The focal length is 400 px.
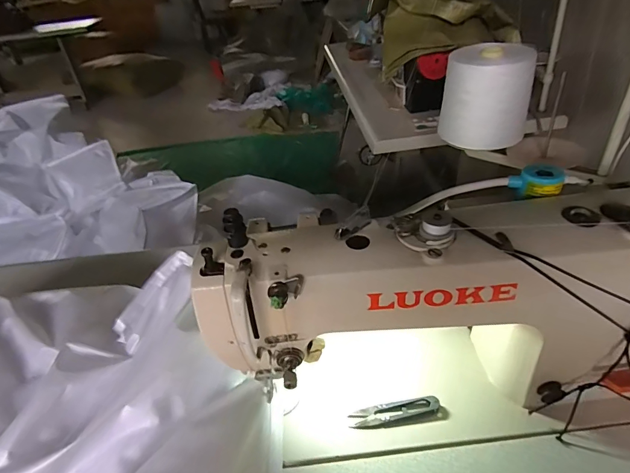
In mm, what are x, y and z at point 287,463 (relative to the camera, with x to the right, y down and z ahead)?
(-29, 240, 420)

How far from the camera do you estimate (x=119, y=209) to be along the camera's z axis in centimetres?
136.2

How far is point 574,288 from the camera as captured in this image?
340 millimetres

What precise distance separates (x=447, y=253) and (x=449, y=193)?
0.435 ft

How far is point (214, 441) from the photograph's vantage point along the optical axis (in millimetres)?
414

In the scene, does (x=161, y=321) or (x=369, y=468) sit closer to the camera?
(x=369, y=468)

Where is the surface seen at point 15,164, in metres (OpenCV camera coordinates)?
(-1.175, -0.282, 1.556)

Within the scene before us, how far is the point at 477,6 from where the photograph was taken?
3.416 ft

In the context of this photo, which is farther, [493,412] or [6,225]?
[6,225]

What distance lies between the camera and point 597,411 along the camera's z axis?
0.436 meters

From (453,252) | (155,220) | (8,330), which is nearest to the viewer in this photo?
(453,252)

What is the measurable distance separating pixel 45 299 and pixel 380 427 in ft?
1.469

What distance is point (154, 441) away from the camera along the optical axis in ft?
1.441

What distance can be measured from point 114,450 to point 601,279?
1.656ft

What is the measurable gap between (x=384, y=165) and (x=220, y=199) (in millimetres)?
1006

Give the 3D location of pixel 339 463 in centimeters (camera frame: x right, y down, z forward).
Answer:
(2.5, 23.9, 41.7)

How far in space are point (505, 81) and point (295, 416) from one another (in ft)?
2.067

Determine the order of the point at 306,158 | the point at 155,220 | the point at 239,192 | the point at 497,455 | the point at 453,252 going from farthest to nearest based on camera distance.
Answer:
1. the point at 306,158
2. the point at 239,192
3. the point at 155,220
4. the point at 497,455
5. the point at 453,252

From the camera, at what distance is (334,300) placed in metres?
0.342

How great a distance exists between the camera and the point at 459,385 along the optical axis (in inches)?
18.75

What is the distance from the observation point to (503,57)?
695mm

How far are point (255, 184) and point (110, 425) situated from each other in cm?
141.7

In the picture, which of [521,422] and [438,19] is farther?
[438,19]
